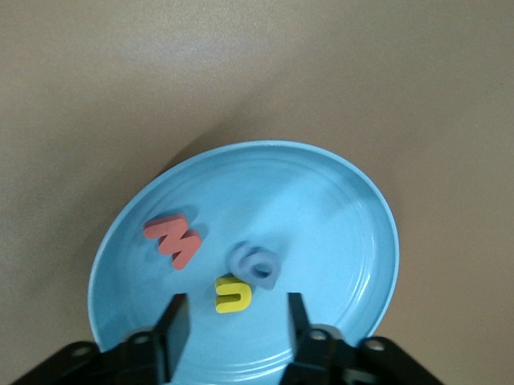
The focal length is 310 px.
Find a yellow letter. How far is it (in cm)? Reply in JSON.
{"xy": [233, 295], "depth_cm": 21.0}
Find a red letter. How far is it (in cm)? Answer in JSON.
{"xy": [173, 240], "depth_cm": 18.4}
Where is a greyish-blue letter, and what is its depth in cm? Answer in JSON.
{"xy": [254, 263], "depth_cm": 20.8}
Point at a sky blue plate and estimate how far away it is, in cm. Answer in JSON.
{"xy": [346, 208], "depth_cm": 20.6}
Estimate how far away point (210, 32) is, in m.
0.16
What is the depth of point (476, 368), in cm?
32.1
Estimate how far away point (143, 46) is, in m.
0.16
